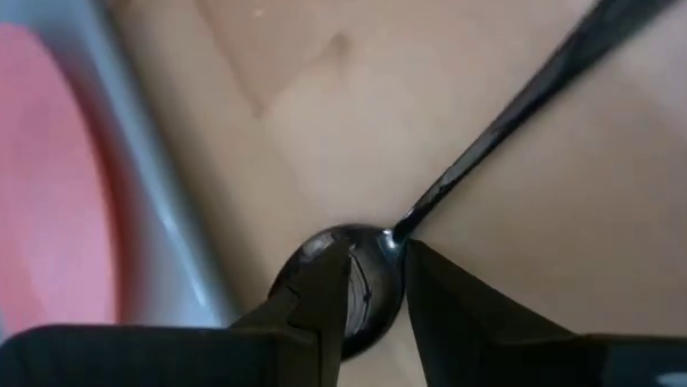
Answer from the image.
At what distance from the camera does the surface at <46, 204> appear?
Answer:
261 mm
What's the depth of the surface at <628, 306> in this frame?
Answer:
84 mm
Using depth, how far is the surface at <663, 136> from the surface at <46, 204>?
Answer:
337 mm
Which sits further from the lens, the surface at <519, 195> or the surface at <353, 205>?
Answer:
the surface at <353, 205>
Is the surface at <523, 265> in excess of 200 mm from the lens?
Answer:
nope
Where along the depth axis is the surface at <651, 100>, counting from the camera?
Answer:
78 mm
Distance of the surface at <663, 136> from the lens?
Answer:
78 mm
